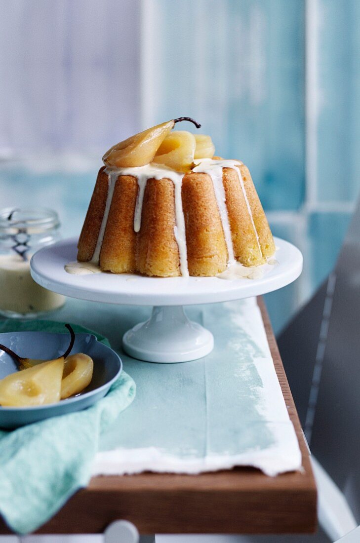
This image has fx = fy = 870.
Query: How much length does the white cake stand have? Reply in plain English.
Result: In the real world, the longest dimension of the white cake stand is about 10.3 inches.
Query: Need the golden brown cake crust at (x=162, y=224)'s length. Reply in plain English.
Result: The span of the golden brown cake crust at (x=162, y=224) along its longest direction is 7.5 inches.
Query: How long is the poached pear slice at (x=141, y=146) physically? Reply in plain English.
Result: Along its longest axis, the poached pear slice at (x=141, y=146) measures 4.0 inches.
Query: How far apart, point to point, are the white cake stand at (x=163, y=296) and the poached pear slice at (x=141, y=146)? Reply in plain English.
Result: The 3D distance between the white cake stand at (x=163, y=296) and the poached pear slice at (x=141, y=146) comes to 6.7 inches.
